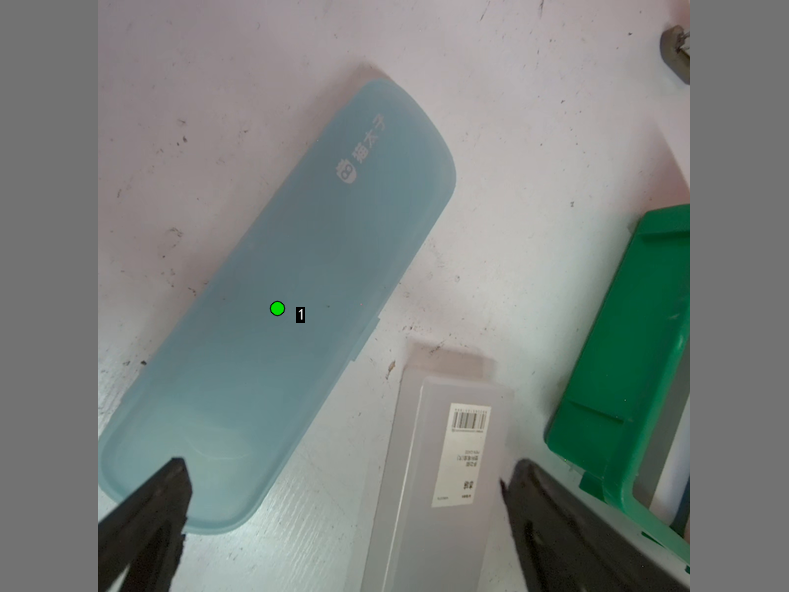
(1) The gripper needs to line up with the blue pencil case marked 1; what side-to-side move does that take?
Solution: Lining my fingers up with the blue pencil case marked 1 takes a sideways move of 32 millimetres left.
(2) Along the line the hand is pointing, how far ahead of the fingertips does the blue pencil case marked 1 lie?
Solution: The blue pencil case marked 1 lies ahead of the gripper tips, along the gripper axis, by 68 millimetres.
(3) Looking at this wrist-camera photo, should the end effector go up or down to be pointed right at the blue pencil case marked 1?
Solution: In the camera picture, the jaws need to travel toward the blue pencil case marked 1 by going up.
